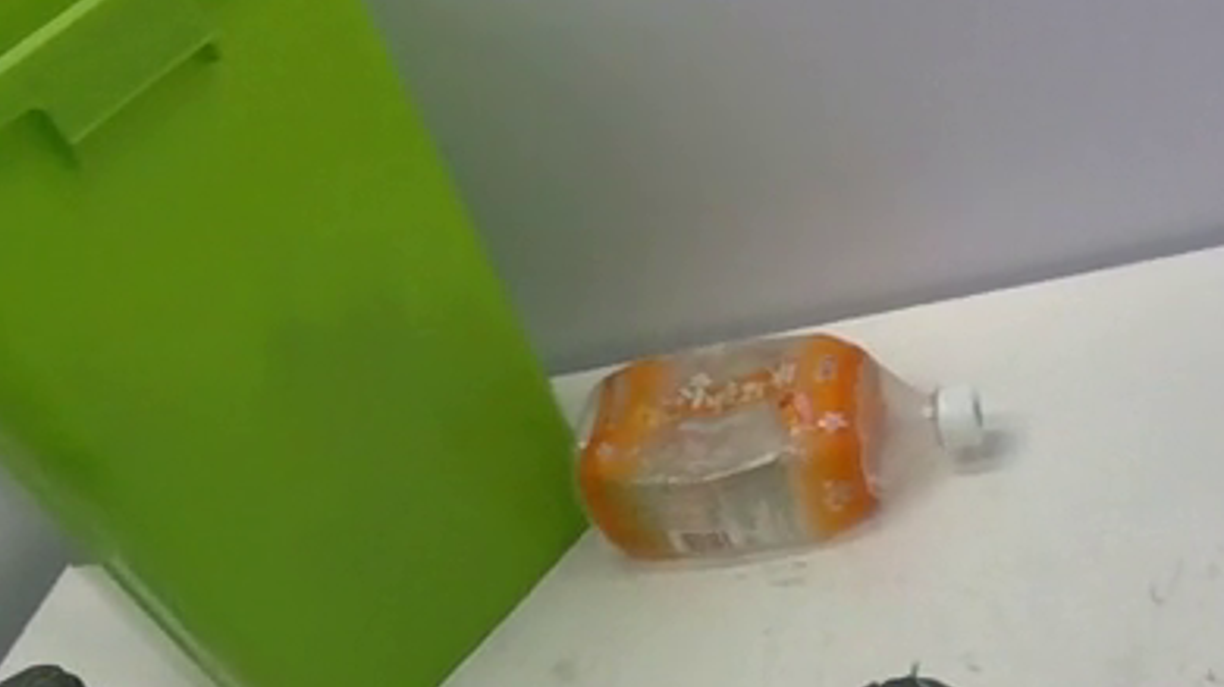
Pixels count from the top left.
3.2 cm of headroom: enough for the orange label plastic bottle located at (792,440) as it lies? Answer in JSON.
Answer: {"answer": false}
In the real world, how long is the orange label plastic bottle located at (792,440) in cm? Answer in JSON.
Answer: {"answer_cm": 19.5}
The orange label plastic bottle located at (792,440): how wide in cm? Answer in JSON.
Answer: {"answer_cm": 10.9}
